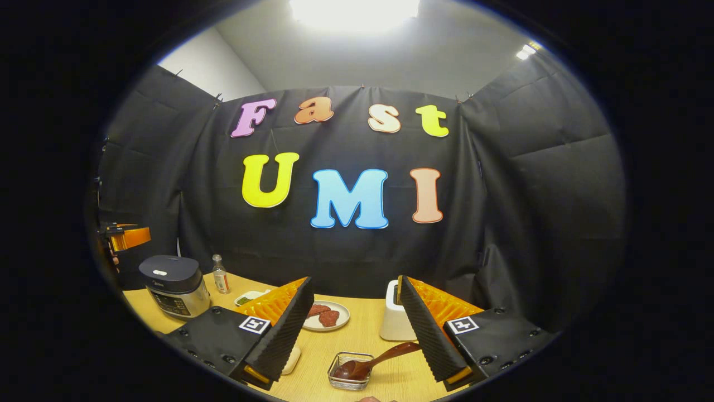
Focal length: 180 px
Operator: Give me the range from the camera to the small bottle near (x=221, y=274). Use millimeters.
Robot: Around 514 mm.
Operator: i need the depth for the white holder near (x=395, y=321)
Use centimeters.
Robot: 34.7 cm or so.
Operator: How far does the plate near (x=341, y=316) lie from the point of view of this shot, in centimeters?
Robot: The camera is 51.4 cm from the plate near (x=341, y=316).
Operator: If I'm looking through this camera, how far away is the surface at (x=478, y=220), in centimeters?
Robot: The depth is 77.7 cm.
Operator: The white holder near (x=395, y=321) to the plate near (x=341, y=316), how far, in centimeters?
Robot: Looks like 25.4 cm.
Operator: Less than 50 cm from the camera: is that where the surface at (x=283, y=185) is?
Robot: no
